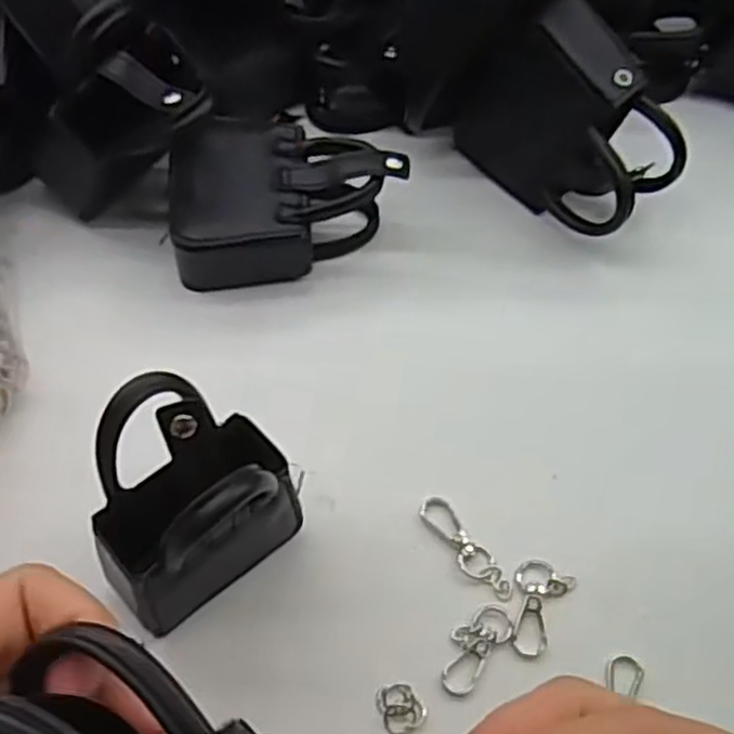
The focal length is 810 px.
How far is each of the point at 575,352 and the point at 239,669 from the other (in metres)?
0.236

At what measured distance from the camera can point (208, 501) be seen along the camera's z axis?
0.234 meters

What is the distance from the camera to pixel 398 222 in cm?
43.0

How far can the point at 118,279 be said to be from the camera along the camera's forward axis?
0.393 metres

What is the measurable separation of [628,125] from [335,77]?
0.468 feet

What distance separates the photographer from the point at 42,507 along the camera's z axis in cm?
33.6

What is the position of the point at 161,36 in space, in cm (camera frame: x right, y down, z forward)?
(-9.2, -14.1, 38.3)

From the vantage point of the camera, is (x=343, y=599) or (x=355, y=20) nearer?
(x=343, y=599)

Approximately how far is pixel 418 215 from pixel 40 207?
18.9 cm

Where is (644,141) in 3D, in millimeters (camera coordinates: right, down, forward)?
(127, -100, 413)

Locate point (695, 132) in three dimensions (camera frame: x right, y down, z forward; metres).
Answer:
(0.173, -0.119, 0.477)

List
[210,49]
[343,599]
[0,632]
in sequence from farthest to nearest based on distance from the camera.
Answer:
[210,49]
[343,599]
[0,632]

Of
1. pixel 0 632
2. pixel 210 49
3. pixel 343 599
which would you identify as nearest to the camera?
pixel 0 632

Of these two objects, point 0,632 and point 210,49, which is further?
point 210,49

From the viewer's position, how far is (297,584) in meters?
0.320

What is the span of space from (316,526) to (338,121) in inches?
9.27

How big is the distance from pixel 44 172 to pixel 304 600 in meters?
0.244

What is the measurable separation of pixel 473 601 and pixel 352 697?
0.207ft

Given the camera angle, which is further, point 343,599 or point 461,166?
point 461,166

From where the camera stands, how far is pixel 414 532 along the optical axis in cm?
33.5

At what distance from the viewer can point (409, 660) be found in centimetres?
30.6

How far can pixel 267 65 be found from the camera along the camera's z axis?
443mm

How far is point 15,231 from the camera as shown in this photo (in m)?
0.407
